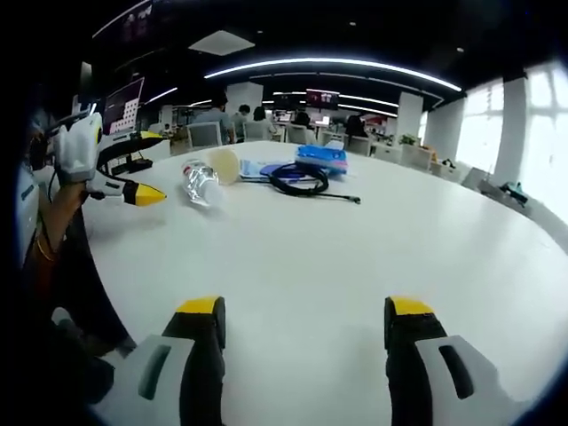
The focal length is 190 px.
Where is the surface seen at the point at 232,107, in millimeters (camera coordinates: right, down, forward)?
(-2048, -3444, 4888)

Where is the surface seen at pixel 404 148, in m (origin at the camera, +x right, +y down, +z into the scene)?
(1.802, -1.184, 2.689)

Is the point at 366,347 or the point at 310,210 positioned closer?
the point at 366,347

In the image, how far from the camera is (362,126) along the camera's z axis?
2.58m

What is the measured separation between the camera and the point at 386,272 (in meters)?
0.18

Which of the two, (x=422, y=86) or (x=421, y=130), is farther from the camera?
(x=421, y=130)

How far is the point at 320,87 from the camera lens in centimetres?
471.0

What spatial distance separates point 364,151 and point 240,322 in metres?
3.00

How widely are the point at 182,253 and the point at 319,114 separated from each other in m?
4.26

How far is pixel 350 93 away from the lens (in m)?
4.71

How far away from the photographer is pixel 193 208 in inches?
10.69

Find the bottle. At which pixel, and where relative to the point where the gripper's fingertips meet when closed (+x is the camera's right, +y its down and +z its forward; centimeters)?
(200, 182), offset (-16.2, -11.0, 12.9)

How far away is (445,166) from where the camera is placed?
8.278ft

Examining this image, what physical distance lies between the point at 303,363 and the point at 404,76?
19.327 feet

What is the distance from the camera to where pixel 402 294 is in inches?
6.11

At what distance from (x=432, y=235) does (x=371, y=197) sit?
0.17 meters

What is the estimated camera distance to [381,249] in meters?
0.22

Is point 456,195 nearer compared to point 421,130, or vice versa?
point 456,195
